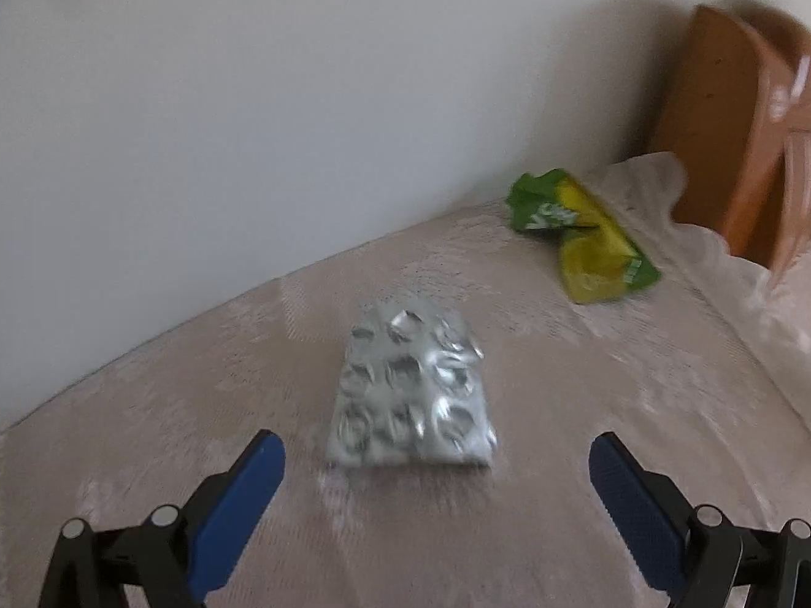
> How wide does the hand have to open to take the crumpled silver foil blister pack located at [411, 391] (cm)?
Roughly 6.0 cm.
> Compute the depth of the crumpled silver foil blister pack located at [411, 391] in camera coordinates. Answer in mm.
It's roughly 142 mm from the lens.
